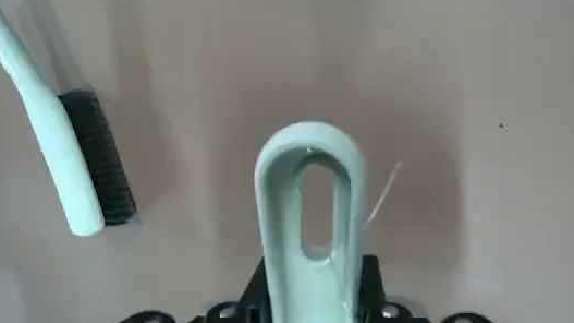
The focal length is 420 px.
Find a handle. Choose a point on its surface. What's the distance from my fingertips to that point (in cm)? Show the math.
Where the fingertips would meet: at (321, 277), depth ≈ 15.6 cm
Handle: at (314, 291), depth ≈ 15.4 cm
Forward = object depth - fingertip depth = 15.4 - 15.6 = -0.2 cm
Right of the fingertips ≈ -0.3 cm
Down from the fingertips ≈ 0.5 cm
Straight-line distance = sqrt(forward^2 + right^2 + down^2) = sqrt((-0.2)^2 + (-0.3)^2 + 0.5^2) = 0.6 cm
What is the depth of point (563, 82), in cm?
36.7
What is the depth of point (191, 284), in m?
0.47
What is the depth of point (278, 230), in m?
0.14
